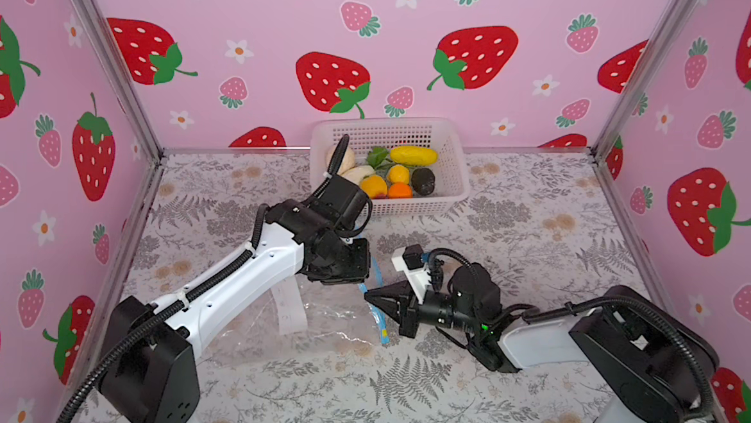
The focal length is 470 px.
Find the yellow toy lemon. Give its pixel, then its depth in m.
(398, 174), 1.133 m
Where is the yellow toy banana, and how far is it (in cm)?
(408, 155), 116.8 cm
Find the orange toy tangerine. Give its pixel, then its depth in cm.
(398, 189), 111.0 cm
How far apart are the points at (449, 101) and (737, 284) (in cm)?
67.5
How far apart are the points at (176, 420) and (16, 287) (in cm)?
48.5
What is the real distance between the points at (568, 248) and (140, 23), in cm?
105.7
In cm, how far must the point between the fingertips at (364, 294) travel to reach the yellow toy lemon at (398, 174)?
38.7
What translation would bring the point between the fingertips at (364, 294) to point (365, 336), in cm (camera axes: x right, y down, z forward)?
0.2, 7.5, 0.7
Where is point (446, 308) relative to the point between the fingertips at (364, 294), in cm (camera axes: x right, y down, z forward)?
13.1, 0.8, -6.8
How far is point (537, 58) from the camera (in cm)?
107.6
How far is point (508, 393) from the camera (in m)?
0.851
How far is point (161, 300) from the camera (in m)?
0.474
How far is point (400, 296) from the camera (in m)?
0.780
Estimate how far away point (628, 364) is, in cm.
47.8
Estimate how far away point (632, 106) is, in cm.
114.1
